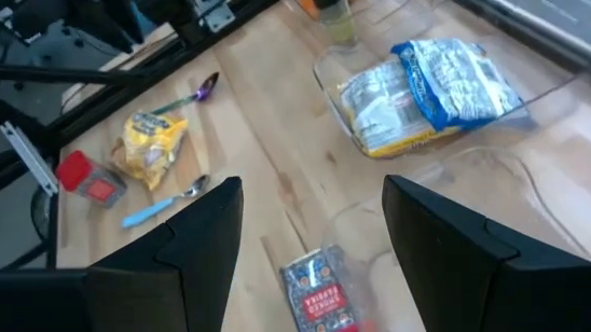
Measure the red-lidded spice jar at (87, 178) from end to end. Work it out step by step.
Physical size ≈ 9.7 cm
Edge pixels: (62, 162), (118, 199)
Size in the image = √((118 − 62)² + (199 − 162)²) = 67 px
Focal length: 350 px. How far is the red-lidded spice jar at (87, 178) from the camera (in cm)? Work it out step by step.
Depth = focal length × physical size ÷ size in the image = 350 × 9.7 ÷ 67 = 50.7 cm
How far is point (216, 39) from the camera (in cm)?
68.5
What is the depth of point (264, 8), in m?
0.683
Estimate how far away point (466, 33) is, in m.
0.469
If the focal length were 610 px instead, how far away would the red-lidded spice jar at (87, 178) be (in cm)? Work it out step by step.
Depth = focal length × physical size ÷ size in the image = 610 × 9.7 ÷ 67 = 88.3 cm
